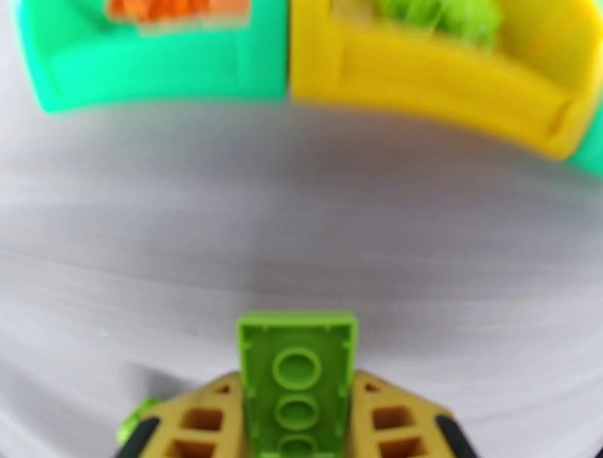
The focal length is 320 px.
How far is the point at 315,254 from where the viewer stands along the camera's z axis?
126 mm

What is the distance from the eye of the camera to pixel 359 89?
0.09m

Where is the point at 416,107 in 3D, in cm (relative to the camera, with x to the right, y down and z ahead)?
(3.8, -4.0, 9.1)

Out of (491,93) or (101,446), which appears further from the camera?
(101,446)

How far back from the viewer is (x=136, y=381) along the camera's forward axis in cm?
13.0

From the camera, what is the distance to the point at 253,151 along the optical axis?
0.13 meters

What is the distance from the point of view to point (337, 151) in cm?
12.5

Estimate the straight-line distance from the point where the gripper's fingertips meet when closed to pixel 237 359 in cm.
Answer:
4.8

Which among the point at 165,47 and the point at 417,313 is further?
the point at 417,313

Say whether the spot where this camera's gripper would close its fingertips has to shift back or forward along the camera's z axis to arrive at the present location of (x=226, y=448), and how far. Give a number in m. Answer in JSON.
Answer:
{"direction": "back", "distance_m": 0.038}

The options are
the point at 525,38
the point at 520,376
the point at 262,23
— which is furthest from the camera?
the point at 520,376

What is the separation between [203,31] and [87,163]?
9.6cm

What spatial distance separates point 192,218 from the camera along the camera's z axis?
0.419 ft

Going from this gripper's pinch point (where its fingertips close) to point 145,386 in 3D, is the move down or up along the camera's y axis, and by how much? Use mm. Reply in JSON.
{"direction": "down", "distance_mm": 29}

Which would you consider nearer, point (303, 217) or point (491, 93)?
point (491, 93)

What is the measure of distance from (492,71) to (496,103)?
12mm

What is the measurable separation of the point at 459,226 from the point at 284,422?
10.4cm

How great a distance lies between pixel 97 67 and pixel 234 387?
0.12m

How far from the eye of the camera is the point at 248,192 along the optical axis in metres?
0.13

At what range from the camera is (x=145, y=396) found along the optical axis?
0.427 feet

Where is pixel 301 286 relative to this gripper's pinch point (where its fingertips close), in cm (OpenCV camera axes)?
(-0.1, -2.7, 3.7)

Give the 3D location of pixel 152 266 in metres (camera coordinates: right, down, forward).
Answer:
(-0.065, 0.016, 0.129)

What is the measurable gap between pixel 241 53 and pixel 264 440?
117mm

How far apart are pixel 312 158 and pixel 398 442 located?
0.346 feet

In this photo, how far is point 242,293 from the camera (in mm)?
127

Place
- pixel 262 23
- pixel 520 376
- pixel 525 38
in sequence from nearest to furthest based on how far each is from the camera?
1. pixel 262 23
2. pixel 525 38
3. pixel 520 376

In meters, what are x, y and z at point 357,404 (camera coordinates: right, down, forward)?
(0.015, 0.043, 0.069)
